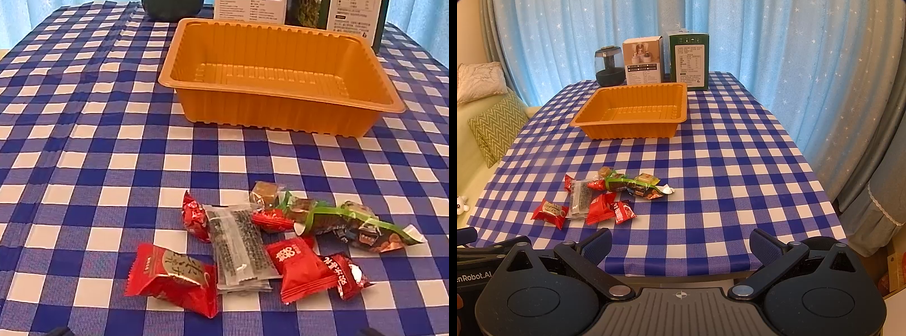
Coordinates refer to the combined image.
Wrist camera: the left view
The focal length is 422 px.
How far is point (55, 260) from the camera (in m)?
0.333
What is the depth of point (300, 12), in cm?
71.5
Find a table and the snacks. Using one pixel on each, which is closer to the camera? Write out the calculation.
Table: at (13, 188), depth ≈ 39.3 cm
Snacks: at (261, 247), depth ≈ 33.2 cm
Comparison: 33.2 < 39.3
Answer: snacks
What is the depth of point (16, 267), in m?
0.324
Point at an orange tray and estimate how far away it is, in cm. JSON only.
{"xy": [281, 76], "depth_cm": 57.8}
